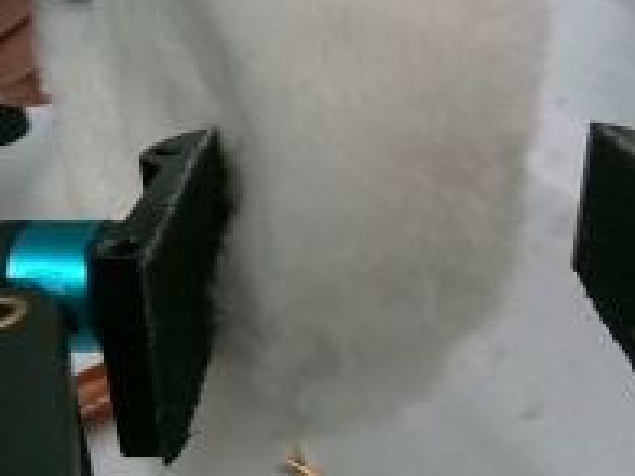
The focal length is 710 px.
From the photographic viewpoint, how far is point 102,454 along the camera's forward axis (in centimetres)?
20.5

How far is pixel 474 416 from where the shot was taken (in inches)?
6.80

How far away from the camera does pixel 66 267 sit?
85mm

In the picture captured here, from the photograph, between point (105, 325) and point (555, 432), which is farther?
point (555, 432)

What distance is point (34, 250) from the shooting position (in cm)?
8.7

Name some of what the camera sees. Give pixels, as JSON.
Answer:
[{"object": "fur", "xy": [345, 76]}]

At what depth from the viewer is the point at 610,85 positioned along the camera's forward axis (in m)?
0.243

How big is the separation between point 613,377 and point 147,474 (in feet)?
0.408

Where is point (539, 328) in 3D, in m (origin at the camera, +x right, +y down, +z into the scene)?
(0.058, 0.024, 0.183)

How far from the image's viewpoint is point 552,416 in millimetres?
165

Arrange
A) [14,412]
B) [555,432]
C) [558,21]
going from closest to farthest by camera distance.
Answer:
1. [14,412]
2. [555,432]
3. [558,21]

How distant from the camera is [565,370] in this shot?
0.173 meters

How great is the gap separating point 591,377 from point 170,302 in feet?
0.399

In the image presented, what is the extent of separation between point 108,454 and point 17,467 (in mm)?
158

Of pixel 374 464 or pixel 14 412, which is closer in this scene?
pixel 14 412

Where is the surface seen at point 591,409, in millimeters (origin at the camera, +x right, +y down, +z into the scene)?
(64, 40, 163)

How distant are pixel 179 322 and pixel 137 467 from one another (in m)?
0.125

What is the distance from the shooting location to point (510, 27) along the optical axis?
90 millimetres
